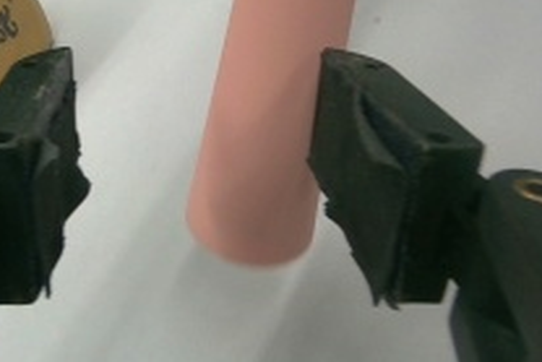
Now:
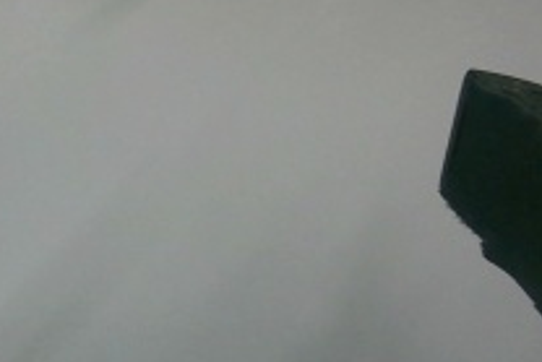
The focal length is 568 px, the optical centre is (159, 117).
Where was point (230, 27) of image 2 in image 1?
[68, 287]
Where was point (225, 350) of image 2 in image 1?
out of view
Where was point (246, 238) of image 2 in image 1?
out of view
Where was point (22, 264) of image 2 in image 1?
out of view
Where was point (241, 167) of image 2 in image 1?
out of view
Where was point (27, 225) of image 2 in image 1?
out of view
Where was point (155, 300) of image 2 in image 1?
out of view
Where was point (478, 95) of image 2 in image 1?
on the gripper
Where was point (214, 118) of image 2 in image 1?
out of view
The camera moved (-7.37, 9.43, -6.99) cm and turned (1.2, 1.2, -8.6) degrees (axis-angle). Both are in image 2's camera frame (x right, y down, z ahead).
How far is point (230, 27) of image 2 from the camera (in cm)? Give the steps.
Match in image 1: (68, 287)
Lens distortion: small
Corrected for the turn = (68, 287) rotated by (-1.2, -1.2, 8.6) degrees = (30, 284)
Disparity in y = 284 - 27 = 257 px
Pixels from centre = 284 - 117 = 167 px
Depth = (focal length · move down - pixels from centre · move ahead) / disparity = (568 · 9.43 - 167 · (-6.99)) / 257 = (5356.24 - (-1167.33)) / 257 = 6523.57 / 257 = 25.4 cm
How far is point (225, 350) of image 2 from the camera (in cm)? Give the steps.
Match in image 1: out of view, so can't triangulate
Depth ≈ 14.8 cm
